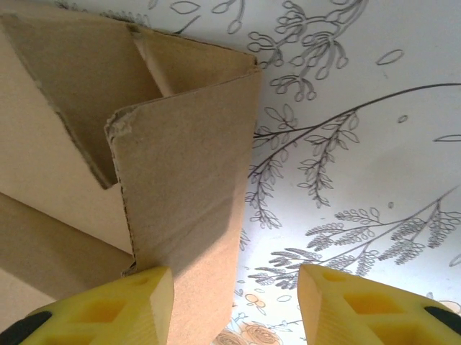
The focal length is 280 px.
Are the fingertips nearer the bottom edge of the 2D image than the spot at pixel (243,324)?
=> no
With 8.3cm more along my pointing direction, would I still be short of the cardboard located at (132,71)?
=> no
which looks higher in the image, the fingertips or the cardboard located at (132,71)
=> the cardboard located at (132,71)
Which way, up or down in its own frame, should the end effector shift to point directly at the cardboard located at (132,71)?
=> up
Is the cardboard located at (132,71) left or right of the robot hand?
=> left
